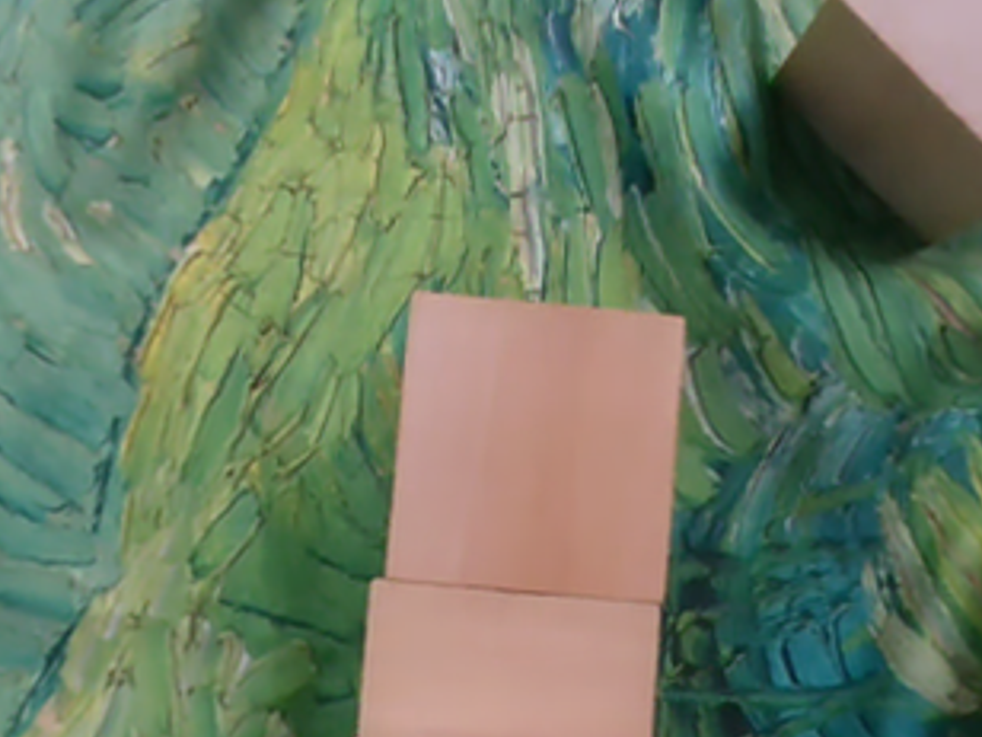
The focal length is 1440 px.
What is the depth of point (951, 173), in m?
0.33
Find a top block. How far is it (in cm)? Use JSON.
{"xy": [546, 384], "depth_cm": 29.9}
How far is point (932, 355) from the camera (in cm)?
34.5
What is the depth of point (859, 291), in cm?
34.2
